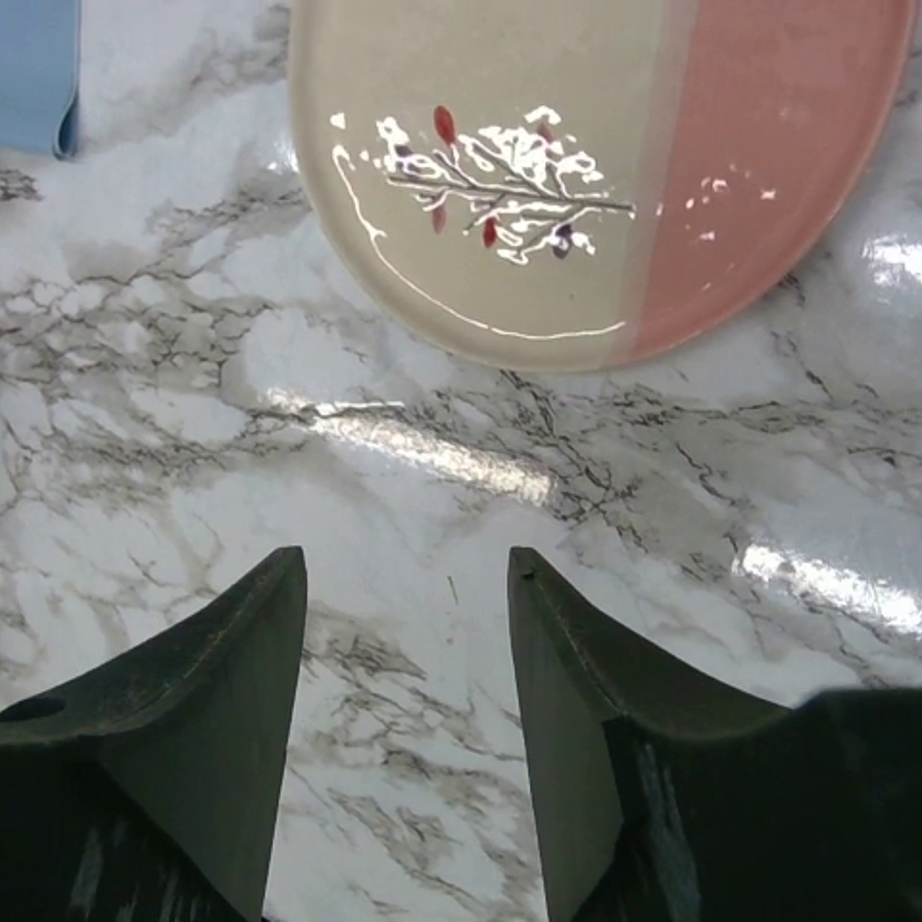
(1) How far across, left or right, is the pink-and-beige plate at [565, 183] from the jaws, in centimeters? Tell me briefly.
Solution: Just about 5.2 centimeters to the right.
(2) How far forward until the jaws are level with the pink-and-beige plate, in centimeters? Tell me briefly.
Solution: 16.1 centimeters.
